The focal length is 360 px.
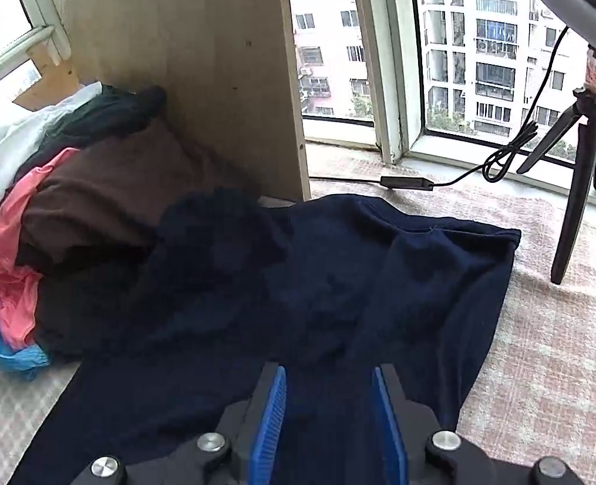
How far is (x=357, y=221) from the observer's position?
0.390 metres

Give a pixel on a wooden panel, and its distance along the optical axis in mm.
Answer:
(186,40), 402 mm

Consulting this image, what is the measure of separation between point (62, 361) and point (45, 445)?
0.110 m

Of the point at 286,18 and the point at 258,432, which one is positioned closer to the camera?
the point at 258,432

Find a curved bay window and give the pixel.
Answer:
[491,64]

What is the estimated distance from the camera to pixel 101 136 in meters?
0.412

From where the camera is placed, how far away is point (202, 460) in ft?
0.223

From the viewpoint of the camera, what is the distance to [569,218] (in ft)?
0.840

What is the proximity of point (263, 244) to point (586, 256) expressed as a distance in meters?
0.350

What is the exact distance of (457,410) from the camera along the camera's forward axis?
23.2 centimetres

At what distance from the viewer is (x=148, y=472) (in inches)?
2.68

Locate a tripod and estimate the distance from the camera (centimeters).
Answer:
(582, 181), 23.6 centimeters

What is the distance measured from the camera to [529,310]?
0.902 ft

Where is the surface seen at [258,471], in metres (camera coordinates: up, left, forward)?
(-0.051, 0.010, 0.070)

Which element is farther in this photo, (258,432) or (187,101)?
(187,101)

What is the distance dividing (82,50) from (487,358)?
82.4 cm

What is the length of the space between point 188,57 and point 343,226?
299 millimetres

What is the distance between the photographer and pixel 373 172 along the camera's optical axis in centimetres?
46.3

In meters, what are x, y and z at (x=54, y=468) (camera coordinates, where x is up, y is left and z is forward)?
(-0.225, 0.267, 0.263)

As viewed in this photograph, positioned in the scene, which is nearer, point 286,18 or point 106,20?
point 286,18
